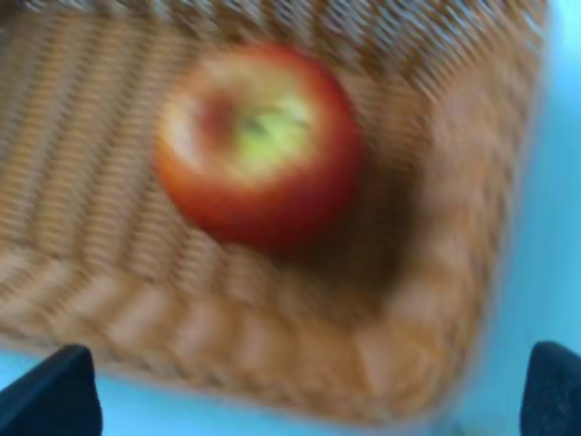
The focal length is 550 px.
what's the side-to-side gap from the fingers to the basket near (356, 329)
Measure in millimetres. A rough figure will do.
Maybe 30 millimeters right.
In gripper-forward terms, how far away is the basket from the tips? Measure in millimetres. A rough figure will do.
The basket: 113 millimeters.
